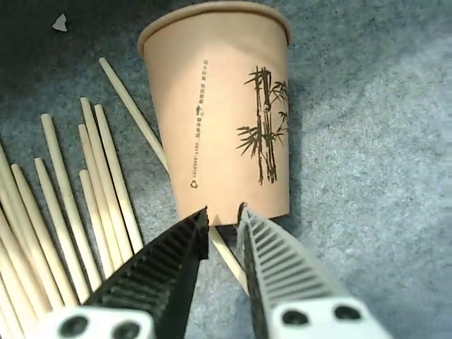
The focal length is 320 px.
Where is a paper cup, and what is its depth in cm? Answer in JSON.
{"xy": [218, 120], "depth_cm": 13.7}
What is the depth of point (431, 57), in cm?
19.6
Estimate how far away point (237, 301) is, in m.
0.18
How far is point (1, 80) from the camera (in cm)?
20.3
